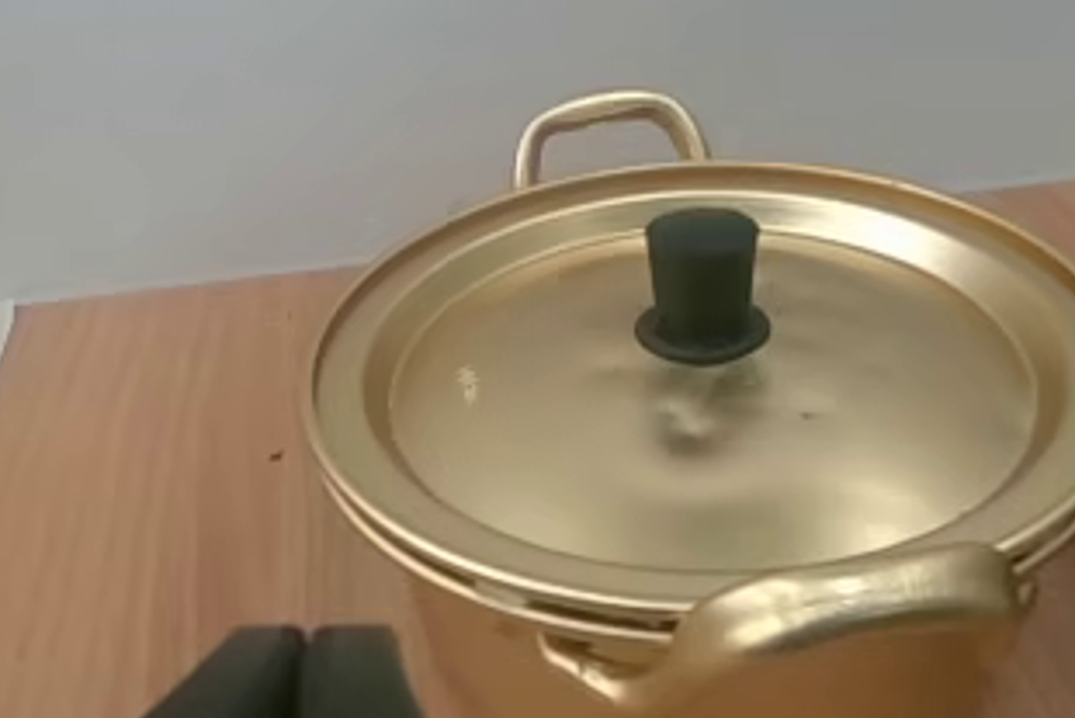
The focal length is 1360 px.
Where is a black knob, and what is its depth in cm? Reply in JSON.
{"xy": [698, 282], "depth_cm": 27.1}
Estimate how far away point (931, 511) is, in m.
0.238
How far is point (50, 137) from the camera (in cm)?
46.7
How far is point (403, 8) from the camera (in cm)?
45.0
